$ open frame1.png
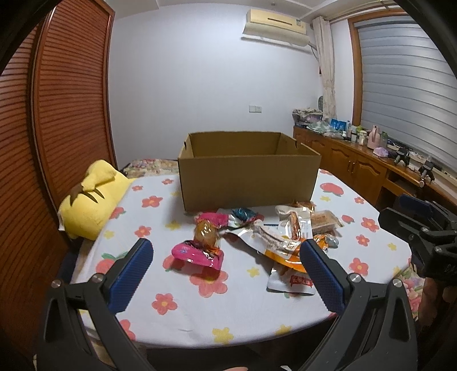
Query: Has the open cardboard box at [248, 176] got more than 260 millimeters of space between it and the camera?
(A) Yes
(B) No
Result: (A)
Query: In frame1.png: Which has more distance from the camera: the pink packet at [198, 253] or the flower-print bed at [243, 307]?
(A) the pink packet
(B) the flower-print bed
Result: (A)
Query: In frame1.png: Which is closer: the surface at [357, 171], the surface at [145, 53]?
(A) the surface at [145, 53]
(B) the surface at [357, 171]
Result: (B)
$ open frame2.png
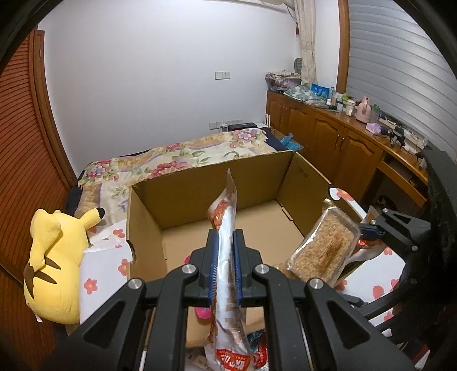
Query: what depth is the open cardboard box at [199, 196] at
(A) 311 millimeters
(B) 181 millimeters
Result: (A)
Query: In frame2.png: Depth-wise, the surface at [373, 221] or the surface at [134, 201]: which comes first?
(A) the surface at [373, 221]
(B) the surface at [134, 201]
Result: (A)
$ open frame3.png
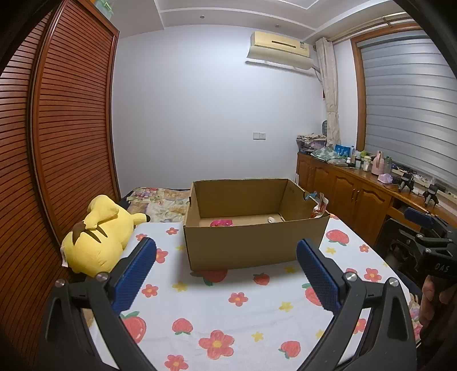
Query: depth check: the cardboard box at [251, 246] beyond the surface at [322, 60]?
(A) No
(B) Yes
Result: (A)
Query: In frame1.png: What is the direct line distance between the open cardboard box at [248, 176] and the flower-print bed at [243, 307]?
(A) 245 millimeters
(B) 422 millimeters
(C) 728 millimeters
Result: (A)
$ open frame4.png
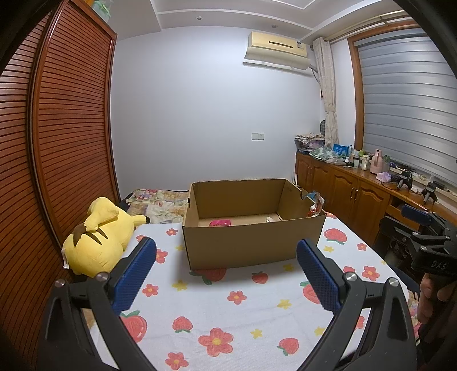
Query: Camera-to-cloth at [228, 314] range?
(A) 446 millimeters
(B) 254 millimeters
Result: (B)
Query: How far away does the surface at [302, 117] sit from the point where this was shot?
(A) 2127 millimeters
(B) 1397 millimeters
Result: (A)
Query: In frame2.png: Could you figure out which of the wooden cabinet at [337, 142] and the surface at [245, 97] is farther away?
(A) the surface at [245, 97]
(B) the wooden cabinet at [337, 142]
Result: (A)
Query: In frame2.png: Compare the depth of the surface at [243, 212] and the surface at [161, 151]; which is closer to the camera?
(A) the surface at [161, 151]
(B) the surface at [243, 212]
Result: (B)
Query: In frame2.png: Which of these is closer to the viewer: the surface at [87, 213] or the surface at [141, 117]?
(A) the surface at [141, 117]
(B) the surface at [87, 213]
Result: (B)
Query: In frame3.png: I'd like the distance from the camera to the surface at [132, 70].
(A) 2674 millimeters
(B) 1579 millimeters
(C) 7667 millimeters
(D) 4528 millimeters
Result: (B)
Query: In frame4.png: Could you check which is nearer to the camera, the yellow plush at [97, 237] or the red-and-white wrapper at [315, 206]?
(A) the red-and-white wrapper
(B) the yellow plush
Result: (A)
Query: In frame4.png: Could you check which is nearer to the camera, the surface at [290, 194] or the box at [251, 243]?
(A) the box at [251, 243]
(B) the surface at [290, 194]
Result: (A)
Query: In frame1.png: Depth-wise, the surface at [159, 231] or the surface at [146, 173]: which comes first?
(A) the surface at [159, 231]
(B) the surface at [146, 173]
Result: (A)
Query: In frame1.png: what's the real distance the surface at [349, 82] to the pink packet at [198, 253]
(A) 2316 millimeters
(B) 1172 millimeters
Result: (A)
